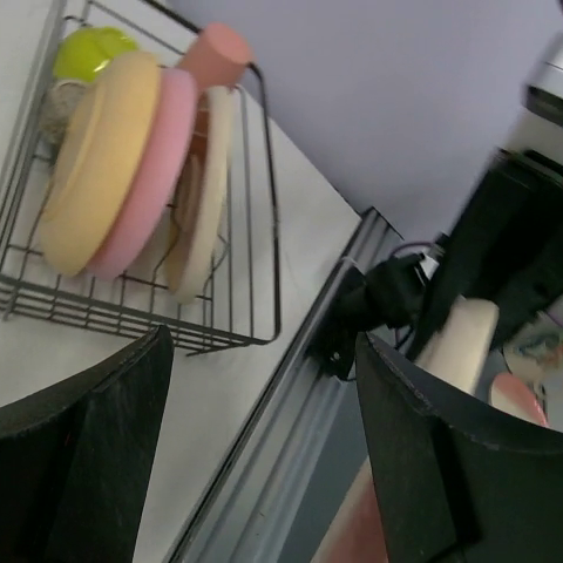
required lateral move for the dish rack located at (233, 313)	left
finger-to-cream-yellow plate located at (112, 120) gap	23.7 cm
